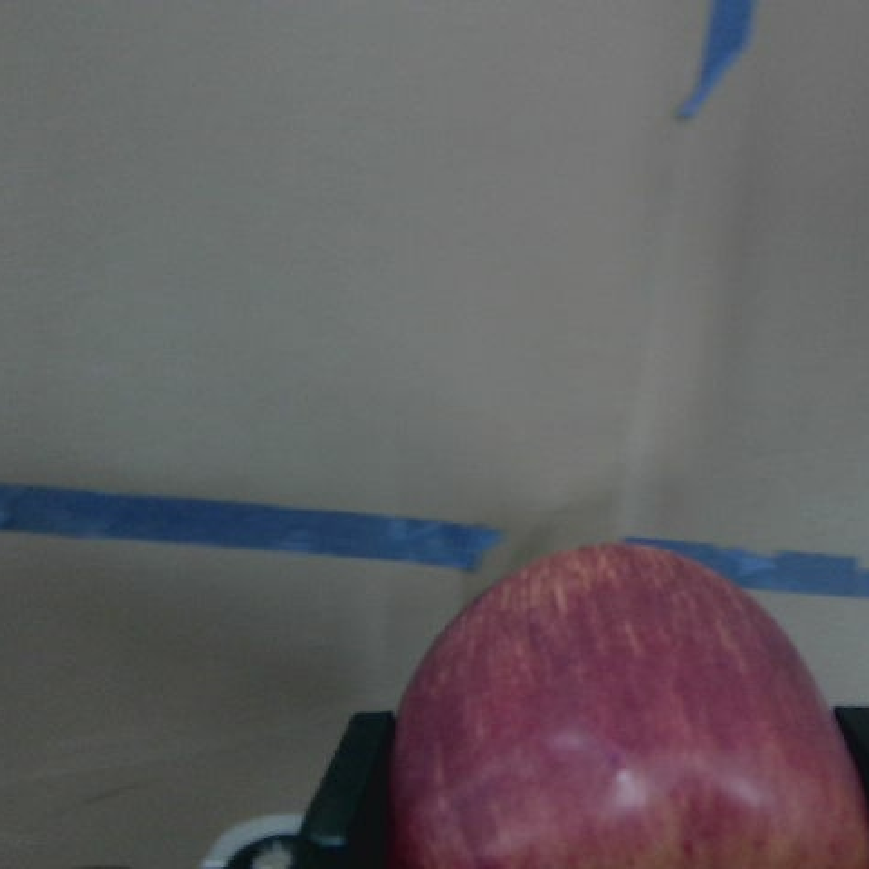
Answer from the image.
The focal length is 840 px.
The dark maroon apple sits 4 cm from the gripper's fingertips.
